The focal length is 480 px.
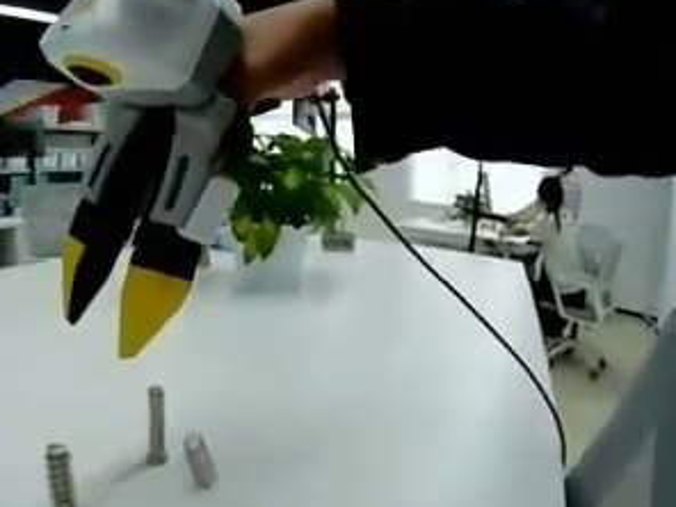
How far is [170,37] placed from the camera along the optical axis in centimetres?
18.1

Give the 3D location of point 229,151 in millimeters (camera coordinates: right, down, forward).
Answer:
(-49, -49, 221)

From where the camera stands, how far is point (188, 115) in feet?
0.709

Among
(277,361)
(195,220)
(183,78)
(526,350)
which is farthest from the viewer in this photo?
(526,350)

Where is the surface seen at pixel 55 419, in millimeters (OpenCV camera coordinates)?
(-236, 138, 340)

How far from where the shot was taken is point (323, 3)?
0.249m

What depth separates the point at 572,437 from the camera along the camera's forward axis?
2.196m

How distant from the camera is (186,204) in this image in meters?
0.211

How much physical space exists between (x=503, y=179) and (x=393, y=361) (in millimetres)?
3285

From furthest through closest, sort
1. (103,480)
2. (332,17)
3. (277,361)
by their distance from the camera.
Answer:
(277,361) > (103,480) > (332,17)

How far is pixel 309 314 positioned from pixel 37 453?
517 mm

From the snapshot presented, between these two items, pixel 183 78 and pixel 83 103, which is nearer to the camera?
pixel 183 78

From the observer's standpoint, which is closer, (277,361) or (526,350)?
(277,361)

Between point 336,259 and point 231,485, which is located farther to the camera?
point 336,259

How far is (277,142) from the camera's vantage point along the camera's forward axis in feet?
2.981

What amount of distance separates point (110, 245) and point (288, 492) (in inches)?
7.78

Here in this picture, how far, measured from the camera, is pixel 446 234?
3.527m

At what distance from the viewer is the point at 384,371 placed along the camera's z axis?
21.37 inches

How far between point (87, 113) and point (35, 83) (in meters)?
0.894

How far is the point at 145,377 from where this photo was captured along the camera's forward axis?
17.92 inches

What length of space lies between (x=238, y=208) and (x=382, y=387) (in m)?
0.480

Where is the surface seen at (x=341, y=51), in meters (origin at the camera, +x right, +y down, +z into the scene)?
(0.007, -0.113, 0.257)

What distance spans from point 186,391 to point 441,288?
79.2 cm
